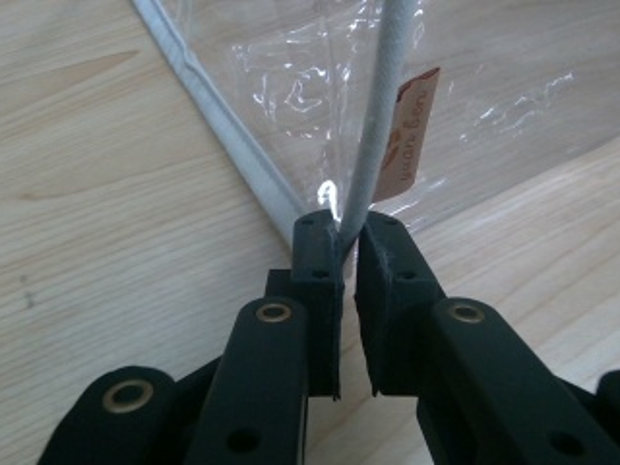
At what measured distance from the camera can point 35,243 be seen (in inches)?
5.48

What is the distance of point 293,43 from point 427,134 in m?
0.07

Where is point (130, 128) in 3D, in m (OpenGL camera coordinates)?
(-0.068, 0.040, -0.159)

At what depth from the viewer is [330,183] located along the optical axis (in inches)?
5.58

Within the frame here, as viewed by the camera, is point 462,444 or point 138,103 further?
point 138,103

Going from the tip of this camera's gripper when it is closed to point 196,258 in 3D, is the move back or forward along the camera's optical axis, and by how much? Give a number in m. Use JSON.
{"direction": "forward", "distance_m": 0.022}

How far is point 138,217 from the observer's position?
0.14 m

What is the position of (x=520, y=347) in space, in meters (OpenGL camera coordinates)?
(0.030, -0.017, -0.061)

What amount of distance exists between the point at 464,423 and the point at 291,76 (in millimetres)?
143

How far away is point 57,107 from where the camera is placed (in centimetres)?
16.5

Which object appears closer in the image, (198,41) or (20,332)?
(20,332)

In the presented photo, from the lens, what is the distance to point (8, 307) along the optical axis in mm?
130

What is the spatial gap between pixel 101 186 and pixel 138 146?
2.0cm

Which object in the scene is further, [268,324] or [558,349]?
[558,349]

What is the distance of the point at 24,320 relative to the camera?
0.419 feet

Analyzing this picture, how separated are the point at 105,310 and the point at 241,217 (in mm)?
51

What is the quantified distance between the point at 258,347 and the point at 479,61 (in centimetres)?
15.8

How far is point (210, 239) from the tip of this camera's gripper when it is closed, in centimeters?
4.8

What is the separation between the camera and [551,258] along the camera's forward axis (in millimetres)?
132

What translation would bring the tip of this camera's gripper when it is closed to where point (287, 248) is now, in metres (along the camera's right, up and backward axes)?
(-0.016, 0.002, -0.023)

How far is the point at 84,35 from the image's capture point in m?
0.18

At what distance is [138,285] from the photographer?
0.13 metres

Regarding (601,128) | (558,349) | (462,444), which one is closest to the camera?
(462,444)

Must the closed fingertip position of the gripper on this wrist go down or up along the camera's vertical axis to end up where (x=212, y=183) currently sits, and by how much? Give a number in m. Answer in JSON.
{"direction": "up", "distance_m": 0.025}

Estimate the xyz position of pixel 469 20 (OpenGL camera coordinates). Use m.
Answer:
(0.069, 0.091, -0.181)

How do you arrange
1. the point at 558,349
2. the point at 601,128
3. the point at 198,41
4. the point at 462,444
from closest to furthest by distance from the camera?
the point at 462,444 < the point at 558,349 < the point at 601,128 < the point at 198,41
